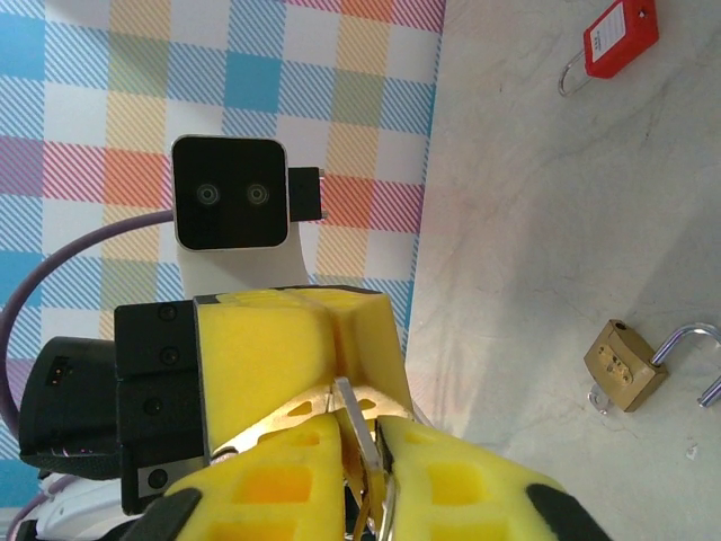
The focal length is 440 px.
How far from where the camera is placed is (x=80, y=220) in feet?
2.293

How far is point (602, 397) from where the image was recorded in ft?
1.050

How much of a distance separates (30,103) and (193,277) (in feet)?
2.311

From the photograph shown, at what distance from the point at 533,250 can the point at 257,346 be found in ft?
1.248

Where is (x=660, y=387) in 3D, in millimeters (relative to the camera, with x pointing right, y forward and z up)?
(192, 275, -72)

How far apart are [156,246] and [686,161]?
0.701 metres

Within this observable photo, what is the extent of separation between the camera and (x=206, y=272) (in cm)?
17.0

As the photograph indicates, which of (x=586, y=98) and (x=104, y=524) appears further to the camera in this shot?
(x=586, y=98)

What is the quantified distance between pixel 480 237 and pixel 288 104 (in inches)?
16.04

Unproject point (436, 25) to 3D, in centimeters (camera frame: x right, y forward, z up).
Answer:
(14.1, 76.1, 42.7)

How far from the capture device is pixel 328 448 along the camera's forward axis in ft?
0.248

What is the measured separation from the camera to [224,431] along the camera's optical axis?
9.2cm

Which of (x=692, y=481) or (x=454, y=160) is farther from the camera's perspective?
(x=454, y=160)

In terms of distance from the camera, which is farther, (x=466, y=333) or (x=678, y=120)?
(x=466, y=333)

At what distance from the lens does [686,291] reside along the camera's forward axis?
26.3 cm

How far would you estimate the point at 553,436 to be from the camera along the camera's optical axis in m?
0.371

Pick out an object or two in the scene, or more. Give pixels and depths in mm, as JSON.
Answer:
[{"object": "brass padlock", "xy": [623, 363], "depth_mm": 285}]

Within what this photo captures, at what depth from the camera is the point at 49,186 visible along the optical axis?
2.245 ft
